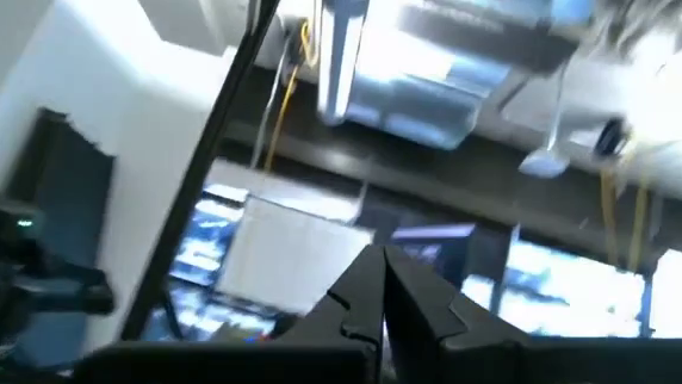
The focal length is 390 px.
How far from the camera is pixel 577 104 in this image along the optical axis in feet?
9.38

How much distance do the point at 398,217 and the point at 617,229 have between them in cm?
220.9

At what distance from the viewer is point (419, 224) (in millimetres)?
3740

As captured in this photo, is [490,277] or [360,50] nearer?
[360,50]

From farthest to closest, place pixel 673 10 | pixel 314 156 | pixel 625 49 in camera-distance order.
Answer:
pixel 314 156, pixel 625 49, pixel 673 10

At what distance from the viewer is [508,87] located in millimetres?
2887

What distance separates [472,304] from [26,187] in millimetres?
2901

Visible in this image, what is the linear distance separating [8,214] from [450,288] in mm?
807

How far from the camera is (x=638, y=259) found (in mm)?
3772

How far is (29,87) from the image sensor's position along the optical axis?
2144mm

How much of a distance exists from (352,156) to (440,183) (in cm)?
89.0

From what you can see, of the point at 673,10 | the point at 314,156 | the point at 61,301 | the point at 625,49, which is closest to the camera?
the point at 61,301

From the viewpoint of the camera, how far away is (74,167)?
251.7cm

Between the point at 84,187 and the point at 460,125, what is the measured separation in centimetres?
287.7

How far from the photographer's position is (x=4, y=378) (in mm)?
704

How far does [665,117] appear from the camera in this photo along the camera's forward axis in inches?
107.63

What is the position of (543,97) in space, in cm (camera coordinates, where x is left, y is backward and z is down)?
(-152.2, -286.9, -71.2)

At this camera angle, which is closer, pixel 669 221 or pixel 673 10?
pixel 673 10

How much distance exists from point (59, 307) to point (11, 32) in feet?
6.41

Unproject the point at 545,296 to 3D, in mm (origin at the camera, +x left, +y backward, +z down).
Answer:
(-2063, -3835, 1052)

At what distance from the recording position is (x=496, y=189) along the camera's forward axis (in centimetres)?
375.2

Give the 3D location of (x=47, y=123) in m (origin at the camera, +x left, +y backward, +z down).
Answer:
(1.726, -2.286, -0.402)
